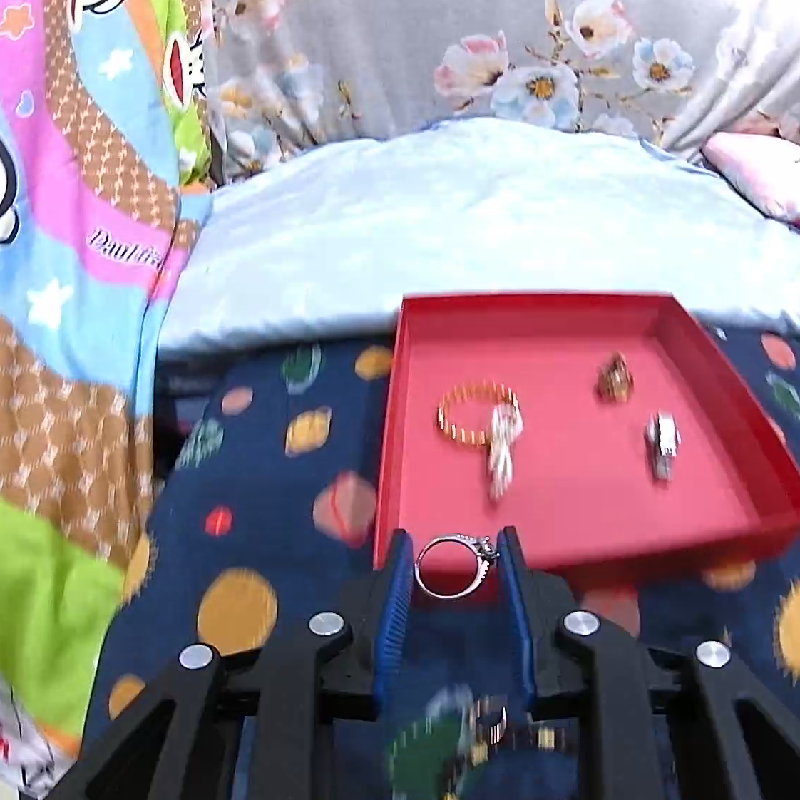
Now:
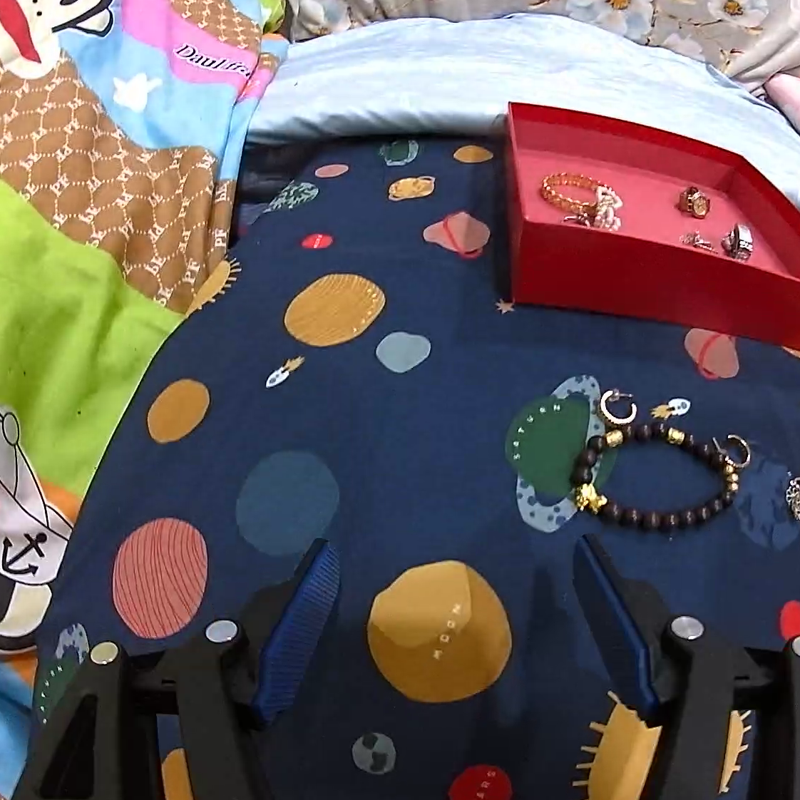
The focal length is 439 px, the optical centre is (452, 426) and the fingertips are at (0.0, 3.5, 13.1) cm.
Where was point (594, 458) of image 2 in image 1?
[458, 774]
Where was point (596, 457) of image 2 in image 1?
[459, 774]
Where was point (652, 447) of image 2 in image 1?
[521, 751]
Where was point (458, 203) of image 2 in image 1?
[351, 452]
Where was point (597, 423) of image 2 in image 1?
[468, 735]
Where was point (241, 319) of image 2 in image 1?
[162, 618]
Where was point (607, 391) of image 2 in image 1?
[479, 699]
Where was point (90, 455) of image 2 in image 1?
[73, 701]
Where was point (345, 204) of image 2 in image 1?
[246, 461]
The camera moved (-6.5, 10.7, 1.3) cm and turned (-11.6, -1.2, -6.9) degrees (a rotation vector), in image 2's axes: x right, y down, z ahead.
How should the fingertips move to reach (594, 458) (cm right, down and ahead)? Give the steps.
Same point in image 1: (458, 774)
Lens distortion: too large to triangulate
Estimated depth ≈ 16.3 cm
Right of the camera ≈ 5.5 cm
Down from the camera ≈ 1.2 cm
From the fingertips = (right, down, depth) − fingertips = (5.5, 1.2, 16.3) − (0.0, 3.5, 13.1) = (5.5, -2.3, 3.2) cm
Between the fingers? no
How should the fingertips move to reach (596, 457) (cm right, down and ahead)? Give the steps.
Same point in image 1: (459, 774)
Lens distortion: too large to triangulate
Estimated depth ≈ 16.5 cm
Right of the camera ≈ 5.6 cm
Down from the camera ≈ 1.2 cm
From the fingertips = (right, down, depth) − fingertips = (5.6, 1.2, 16.5) − (0.0, 3.5, 13.1) = (5.6, -2.3, 3.4) cm
Between the fingers? no
